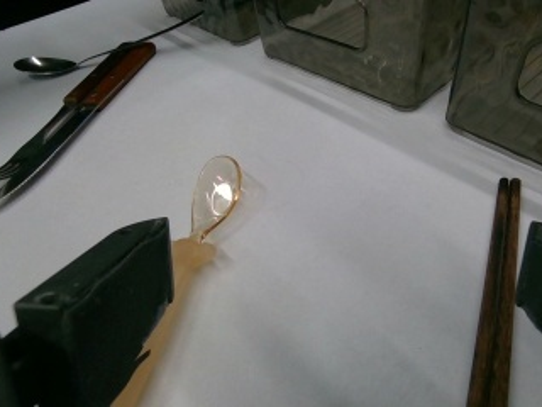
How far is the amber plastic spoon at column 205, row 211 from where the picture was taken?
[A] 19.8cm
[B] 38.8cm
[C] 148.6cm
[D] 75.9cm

[A] 19.8cm

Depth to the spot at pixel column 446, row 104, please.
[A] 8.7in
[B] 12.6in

[A] 8.7in

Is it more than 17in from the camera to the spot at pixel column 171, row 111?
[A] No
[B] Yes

[A] No

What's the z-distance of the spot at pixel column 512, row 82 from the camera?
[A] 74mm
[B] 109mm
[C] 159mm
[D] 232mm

[C] 159mm

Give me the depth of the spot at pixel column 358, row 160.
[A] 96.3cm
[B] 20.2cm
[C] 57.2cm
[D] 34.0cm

[B] 20.2cm

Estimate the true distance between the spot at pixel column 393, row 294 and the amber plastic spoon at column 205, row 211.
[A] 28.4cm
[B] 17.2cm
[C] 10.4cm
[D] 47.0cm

[C] 10.4cm

